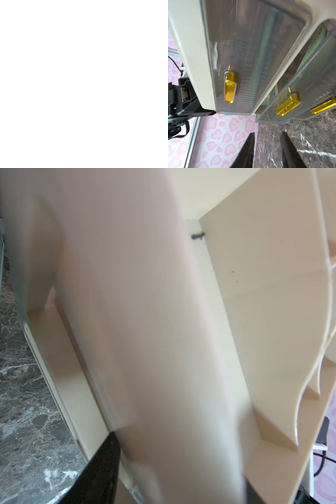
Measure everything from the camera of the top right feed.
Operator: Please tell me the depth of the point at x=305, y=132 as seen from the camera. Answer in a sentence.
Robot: The camera is 24.1 cm from the point at x=305, y=132.
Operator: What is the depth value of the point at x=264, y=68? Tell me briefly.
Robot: Estimated at 9.5 cm.
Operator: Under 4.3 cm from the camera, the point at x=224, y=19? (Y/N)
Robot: N
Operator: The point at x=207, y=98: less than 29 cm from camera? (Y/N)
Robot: Y
